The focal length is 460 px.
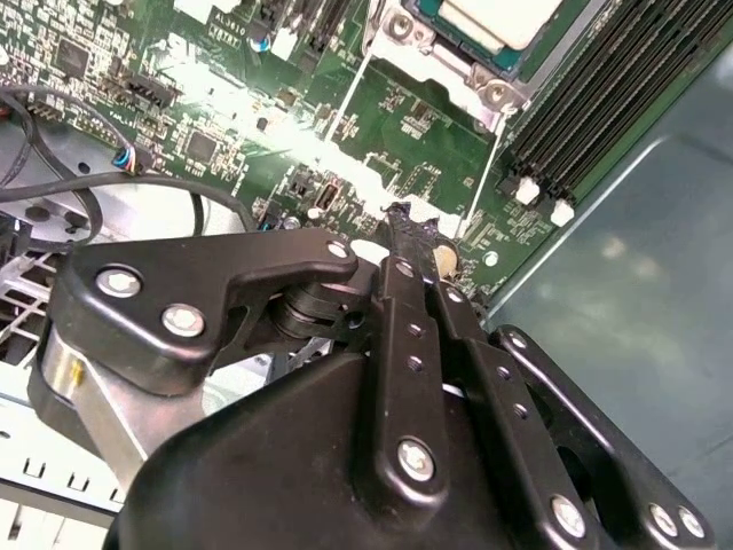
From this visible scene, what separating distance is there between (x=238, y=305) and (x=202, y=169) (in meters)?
0.136

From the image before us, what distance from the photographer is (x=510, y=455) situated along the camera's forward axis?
7.3 cm

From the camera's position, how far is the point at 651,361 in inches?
5.83

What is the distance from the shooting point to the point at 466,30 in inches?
6.65

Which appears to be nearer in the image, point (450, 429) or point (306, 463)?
point (306, 463)

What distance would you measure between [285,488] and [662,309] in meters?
0.148

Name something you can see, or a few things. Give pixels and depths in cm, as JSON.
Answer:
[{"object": "silver cpu cover", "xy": [404, 28], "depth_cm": 16.9}]

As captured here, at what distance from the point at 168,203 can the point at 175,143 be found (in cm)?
4.0

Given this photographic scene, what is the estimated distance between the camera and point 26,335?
18.5 centimetres

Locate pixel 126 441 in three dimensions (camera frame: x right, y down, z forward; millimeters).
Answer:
(-34, 24, 64)

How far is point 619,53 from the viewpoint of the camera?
17.6 cm

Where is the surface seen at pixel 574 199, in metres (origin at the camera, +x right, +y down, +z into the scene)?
(0.092, -0.032, 0.199)

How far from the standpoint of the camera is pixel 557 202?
0.201 meters

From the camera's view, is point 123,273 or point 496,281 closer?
point 123,273

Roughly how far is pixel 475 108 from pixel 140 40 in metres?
0.136

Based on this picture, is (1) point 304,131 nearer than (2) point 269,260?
No

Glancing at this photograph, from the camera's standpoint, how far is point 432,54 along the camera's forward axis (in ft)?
0.572

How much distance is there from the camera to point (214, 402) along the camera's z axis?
169mm
